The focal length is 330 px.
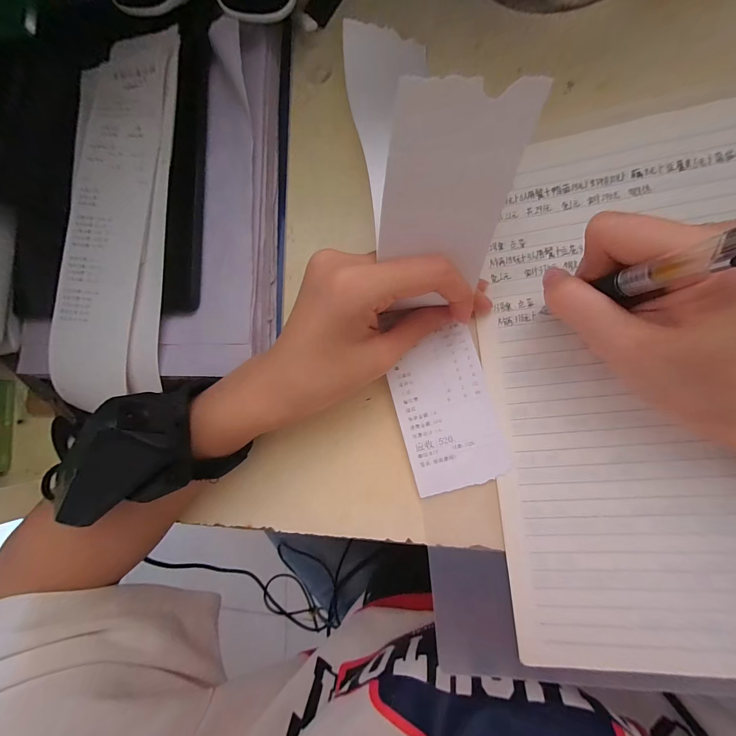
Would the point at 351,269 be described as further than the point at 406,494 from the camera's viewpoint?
No

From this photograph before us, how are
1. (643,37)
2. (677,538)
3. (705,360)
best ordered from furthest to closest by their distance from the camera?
(643,37) → (677,538) → (705,360)

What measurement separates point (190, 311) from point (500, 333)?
0.653 feet

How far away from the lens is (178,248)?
0.219 m

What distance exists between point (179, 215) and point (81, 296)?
84 mm

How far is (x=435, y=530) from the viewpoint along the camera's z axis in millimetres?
192

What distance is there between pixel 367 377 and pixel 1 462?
300 mm

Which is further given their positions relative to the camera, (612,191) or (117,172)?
(117,172)

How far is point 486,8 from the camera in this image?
0.685ft

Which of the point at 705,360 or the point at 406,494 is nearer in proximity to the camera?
the point at 705,360

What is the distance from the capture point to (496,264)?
19.6 cm

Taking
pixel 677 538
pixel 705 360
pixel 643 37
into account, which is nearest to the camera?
pixel 705 360

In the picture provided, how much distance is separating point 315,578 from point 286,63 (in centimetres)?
58.7

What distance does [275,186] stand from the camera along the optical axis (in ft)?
0.743

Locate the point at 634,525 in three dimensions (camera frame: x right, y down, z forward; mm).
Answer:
(139, 82, 171)

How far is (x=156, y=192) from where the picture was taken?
0.218 m

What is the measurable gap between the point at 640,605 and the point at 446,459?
0.121 meters

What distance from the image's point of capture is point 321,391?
165 mm

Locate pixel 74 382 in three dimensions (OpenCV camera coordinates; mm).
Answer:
(-197, 10, 220)

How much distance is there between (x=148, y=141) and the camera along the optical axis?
0.729 feet

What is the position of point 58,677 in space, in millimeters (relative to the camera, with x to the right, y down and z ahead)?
(-157, 157, 167)

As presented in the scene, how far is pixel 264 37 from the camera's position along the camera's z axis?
22.2 centimetres

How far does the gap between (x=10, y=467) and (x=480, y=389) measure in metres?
0.358
